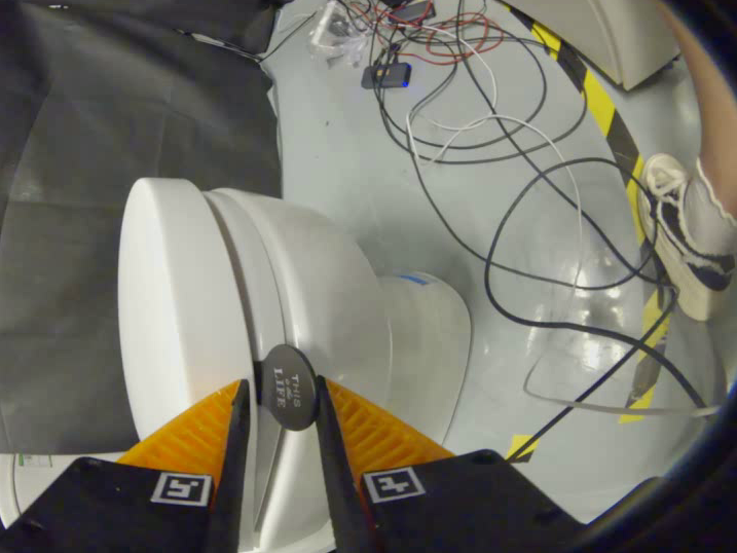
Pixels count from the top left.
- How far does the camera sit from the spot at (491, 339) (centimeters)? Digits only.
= 44.9
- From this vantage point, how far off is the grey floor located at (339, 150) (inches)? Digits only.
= 25.9
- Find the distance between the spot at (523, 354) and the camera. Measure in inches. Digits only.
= 16.2
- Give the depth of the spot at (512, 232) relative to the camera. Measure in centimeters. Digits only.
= 43.7
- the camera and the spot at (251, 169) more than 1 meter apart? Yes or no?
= No
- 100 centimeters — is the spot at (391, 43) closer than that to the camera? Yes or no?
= Yes
